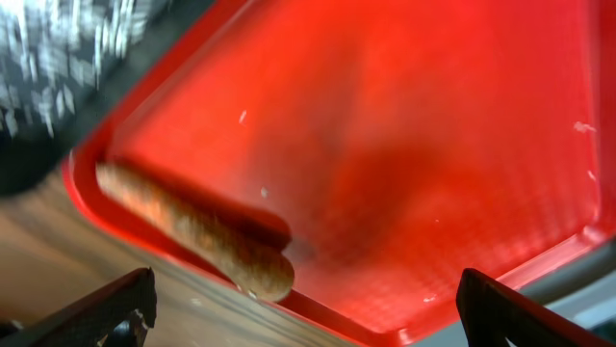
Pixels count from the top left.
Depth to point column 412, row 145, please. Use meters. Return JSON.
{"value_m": 0.205}

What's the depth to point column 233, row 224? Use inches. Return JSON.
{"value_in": 8.4}

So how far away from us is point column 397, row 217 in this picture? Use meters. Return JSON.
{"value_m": 0.246}

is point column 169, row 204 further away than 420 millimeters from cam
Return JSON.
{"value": false}

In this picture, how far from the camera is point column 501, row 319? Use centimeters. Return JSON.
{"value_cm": 7.4}

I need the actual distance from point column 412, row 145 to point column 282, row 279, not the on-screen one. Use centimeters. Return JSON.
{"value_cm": 12.4}

